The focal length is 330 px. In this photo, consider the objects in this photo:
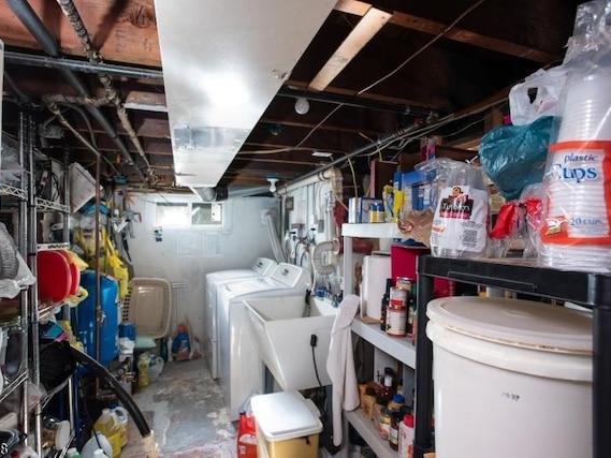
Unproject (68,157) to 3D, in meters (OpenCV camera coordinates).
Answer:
(-1.82, -0.55, 2.44)

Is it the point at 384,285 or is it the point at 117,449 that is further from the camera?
the point at 117,449

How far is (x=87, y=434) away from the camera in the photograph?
2.39m

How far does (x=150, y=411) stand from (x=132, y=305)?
1.59 m

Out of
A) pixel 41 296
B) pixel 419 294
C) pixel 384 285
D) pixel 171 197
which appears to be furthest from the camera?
pixel 171 197

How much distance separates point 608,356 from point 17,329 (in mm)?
2137

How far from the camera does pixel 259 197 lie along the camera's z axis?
15.6 ft

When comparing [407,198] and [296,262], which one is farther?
[296,262]

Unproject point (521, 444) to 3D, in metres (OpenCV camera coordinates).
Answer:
(0.33, 0.33, 0.51)

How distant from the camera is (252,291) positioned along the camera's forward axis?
2.96m

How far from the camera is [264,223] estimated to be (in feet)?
15.5

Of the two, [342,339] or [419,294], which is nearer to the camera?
[419,294]

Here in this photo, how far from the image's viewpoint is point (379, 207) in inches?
57.3

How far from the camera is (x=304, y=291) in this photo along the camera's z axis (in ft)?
10.2

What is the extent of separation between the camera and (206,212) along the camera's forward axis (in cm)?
461

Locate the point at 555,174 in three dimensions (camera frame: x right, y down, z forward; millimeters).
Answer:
(381, -84, 516)

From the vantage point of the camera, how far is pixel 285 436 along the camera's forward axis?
1.67m

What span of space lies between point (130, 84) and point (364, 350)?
1.75 m

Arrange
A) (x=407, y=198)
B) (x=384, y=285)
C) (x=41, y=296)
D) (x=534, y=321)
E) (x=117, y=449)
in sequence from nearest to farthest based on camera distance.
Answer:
(x=534, y=321)
(x=407, y=198)
(x=384, y=285)
(x=41, y=296)
(x=117, y=449)

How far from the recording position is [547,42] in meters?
1.21

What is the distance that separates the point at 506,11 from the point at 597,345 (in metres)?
1.16

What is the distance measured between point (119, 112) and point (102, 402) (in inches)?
101

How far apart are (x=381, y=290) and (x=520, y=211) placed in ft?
2.88
